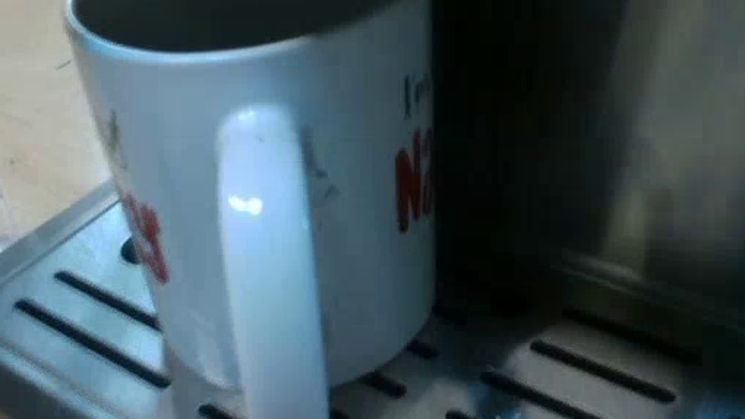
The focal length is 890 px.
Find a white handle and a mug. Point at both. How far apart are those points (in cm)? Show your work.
White handle: pixel (262, 179), depth ≈ 15.8 cm
Mug: pixel (256, 72), depth ≈ 16.8 cm
Gap across the image ≈ 2.1 cm
Depth gap = 16.8 − 15.8 = 1.0 cm
Total distance = √(gap across the image² + depth gap²) = √(2.1² + 1.0²) = 2.3 cm
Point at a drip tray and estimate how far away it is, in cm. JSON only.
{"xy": [41, 359], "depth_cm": 25.3}
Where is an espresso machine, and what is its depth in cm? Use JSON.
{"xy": [589, 321], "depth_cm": 23.9}
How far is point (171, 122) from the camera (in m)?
0.18
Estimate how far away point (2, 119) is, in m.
0.49
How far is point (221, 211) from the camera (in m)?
0.16
